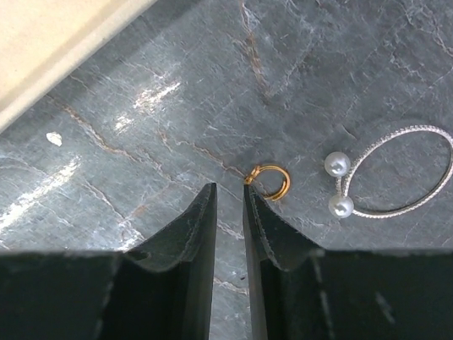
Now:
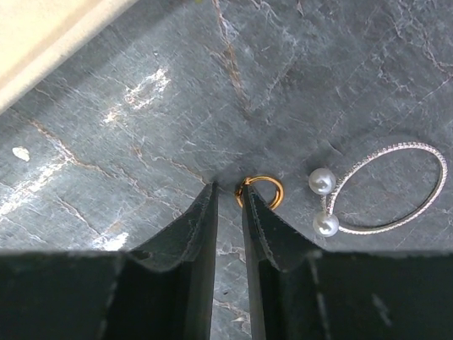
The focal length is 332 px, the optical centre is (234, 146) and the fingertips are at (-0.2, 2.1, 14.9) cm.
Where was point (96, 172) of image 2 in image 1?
[123, 156]
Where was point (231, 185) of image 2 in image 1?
[249, 169]
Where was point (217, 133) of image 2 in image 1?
[238, 118]
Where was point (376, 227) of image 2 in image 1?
[389, 211]
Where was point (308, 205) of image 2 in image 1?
[324, 189]
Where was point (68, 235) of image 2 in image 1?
[94, 219]
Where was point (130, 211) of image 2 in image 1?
[154, 194]
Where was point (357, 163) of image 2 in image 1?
[371, 145]
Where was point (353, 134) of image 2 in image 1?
[367, 119]
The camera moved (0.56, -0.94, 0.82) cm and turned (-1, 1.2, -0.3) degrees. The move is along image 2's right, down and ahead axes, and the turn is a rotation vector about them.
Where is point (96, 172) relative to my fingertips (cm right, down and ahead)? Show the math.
In image 1: (123, 156)
Lens distortion: small
With the camera's turn undone = (123, 156) rotated by (1, -1.2, 0.3) degrees = (115, 150)
Parallax in y = 150 - 172 = -22 px
Pixels from centre = 150 - 146 = 4 px
Depth = (focal length * move down - pixels from centre * move ahead) / parallax = (332 * (-0.94) - 4 * 0.82) / (-22) = (-312.08 - 3.28) / (-22) = -315.36 / (-22) = 14.3 cm
Right of the camera = (x - centre x) * depth / focal length = (96 - 234) * 14.3 / 332 = -5.9 cm
Down from the camera = (y - centre y) * depth / focal length = (172 - 146) * 14.3 / 332 = 1.1 cm
From the fingertips = (right, down, depth) - fingertips = (-5.9, 1.1, 14.3) - (-0.2, 2.1, 14.9) = (-5.7, -1.0, -0.6) cm
Is that point where the fingertips would close? no
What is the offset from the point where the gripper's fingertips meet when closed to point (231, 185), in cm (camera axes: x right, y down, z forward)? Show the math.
In image 1: (249, 169)
Lens distortion: small
With the camera's turn undone = (249, 169) rotated by (1, -1.2, 0.3) degrees = (242, 163)
Parallax in y = 163 - 185 = -22 px
Pixels from centre = 163 - 146 = 17 px
Depth = (focal length * move down - pixels from centre * move ahead) / parallax = (332 * (-0.94) - 17 * 0.82) / (-22) = (-312.08 - 13.94) / (-22) = -326.02 / (-22) = 14.8 cm
Right of the camera = (x - centre x) * depth / focal length = (231 - 234) * 14.8 / 332 = -0.1 cm
Down from the camera = (y - centre y) * depth / focal length = (185 - 146) * 14.8 / 332 = 1.7 cm
From the fingertips = (right, down, depth) - fingertips = (-0.1, 1.7, 14.8) - (-0.2, 2.1, 14.9) = (0.1, -0.4, -0.1) cm
Is that point where the fingertips would close? yes
